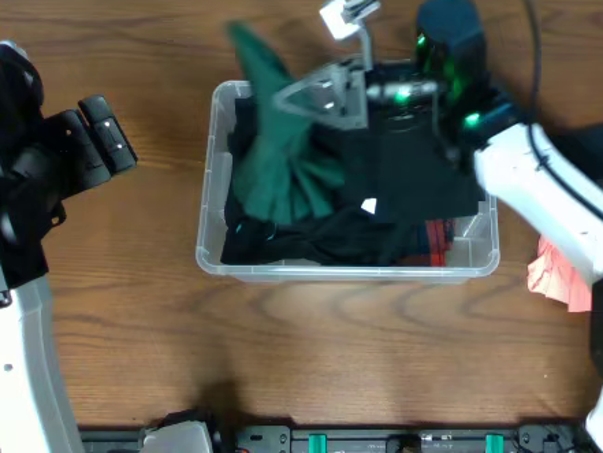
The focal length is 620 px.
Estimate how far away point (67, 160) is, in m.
0.50
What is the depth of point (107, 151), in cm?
53.2
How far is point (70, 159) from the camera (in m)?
0.51
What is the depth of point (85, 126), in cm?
50.3
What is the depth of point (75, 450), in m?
0.39
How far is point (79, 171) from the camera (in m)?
0.51
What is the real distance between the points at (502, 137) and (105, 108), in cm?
34.9
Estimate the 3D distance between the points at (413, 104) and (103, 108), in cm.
29.7
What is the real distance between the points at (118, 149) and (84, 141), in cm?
3.3
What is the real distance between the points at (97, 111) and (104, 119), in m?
0.008
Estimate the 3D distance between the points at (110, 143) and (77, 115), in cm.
3.9
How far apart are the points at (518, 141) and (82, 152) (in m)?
0.38
